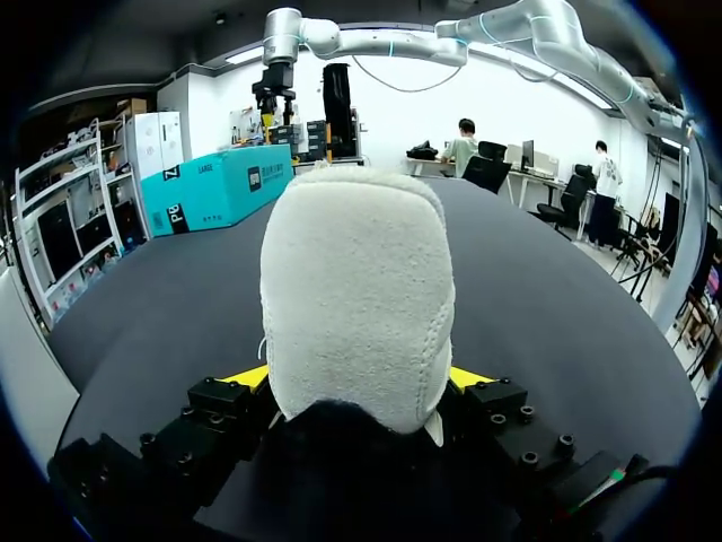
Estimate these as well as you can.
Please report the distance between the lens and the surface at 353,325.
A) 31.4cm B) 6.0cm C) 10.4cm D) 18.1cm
B)
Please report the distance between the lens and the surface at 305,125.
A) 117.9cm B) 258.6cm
B)
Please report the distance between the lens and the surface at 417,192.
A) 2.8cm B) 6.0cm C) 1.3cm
B)
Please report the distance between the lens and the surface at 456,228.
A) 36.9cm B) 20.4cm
A)
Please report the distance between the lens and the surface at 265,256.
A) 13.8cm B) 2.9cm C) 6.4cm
C)
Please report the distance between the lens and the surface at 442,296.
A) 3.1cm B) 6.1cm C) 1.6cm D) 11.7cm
B)
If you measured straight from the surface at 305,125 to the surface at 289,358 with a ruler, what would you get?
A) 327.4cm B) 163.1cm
A)
